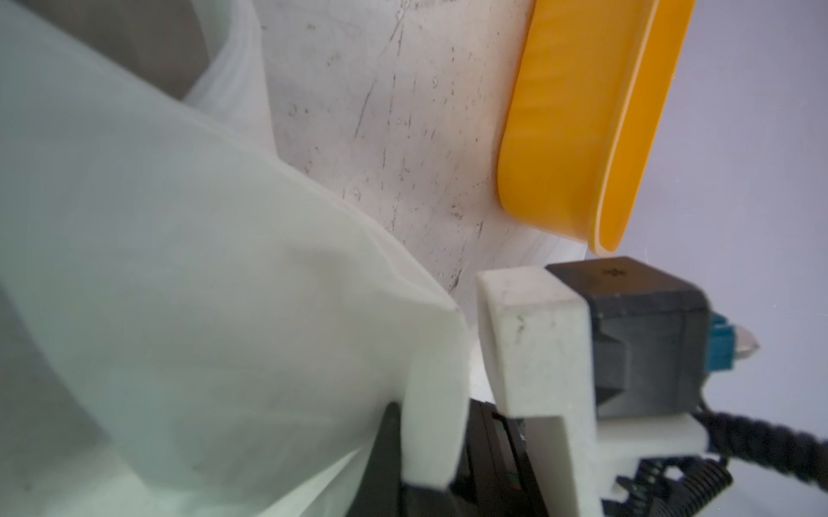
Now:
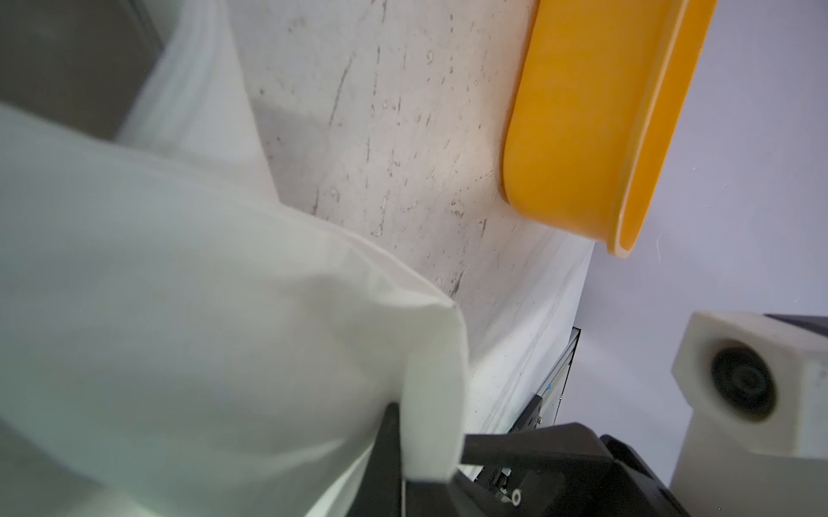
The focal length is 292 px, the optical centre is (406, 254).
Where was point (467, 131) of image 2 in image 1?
[465, 143]
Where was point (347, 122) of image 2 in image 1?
[368, 135]
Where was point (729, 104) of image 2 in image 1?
[707, 121]
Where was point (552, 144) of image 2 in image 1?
[539, 155]
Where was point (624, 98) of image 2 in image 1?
[598, 117]
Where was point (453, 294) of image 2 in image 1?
[453, 288]
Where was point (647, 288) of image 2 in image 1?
hidden
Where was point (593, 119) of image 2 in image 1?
[573, 134]
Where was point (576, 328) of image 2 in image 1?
hidden
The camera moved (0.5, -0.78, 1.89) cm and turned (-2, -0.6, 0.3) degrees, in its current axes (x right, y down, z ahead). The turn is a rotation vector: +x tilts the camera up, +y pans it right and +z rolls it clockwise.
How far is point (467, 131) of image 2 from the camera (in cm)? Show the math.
Same point in image 1: (465, 143)
Lens distortion: small
Corrected for the turn = (465, 143) rotated by (2, 0.6, -0.3) degrees = (468, 131)
Disparity in x = 468 − 467 = 1 px, too small to triangulate
Depth by eye ≈ 14.1 cm
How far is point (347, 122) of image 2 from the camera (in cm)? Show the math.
Same point in image 1: (368, 135)
Lens distortion: small
Corrected for the turn = (368, 135) rotated by (2, 0.6, -0.3) degrees = (370, 123)
Disparity in x = 370 − 347 = 23 px
Pixels from centre = 370 − 406 = -36 px
Depth = (focal length × move right − pixels from centre × move ahead) / disparity = (292 × 0.5 − (-36) × 1.89) / 23 = (146 − (-68.04)) / 23 = 214.04 / 23 = 9.3 cm
